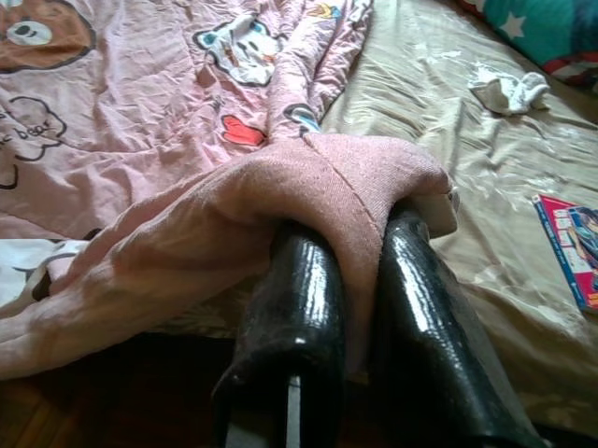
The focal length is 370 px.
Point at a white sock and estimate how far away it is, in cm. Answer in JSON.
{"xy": [508, 91], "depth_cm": 76.9}
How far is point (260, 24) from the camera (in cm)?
68.3
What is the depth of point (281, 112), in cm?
50.4
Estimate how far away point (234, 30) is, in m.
0.641
